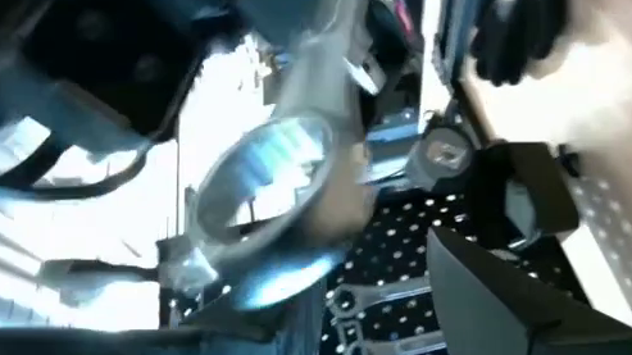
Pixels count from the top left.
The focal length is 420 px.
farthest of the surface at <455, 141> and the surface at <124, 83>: surface at <455, 141>
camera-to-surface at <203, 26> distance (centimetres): 13
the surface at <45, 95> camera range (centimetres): 11
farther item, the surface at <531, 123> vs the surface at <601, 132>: surface at <531, 123>
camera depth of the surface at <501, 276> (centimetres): 7
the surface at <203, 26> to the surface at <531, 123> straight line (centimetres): 43
